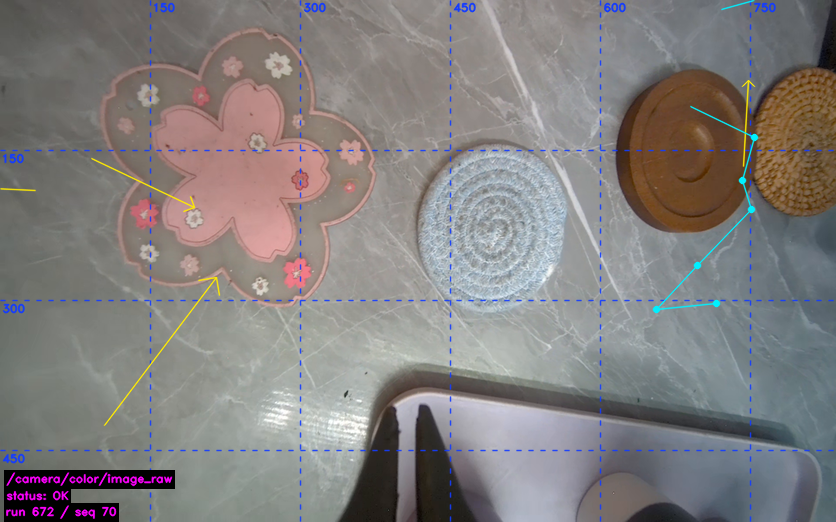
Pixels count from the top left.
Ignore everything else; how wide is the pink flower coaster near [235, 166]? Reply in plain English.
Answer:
I'd put it at 14.2 cm.
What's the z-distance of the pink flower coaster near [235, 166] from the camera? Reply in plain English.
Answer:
About 17.8 cm.
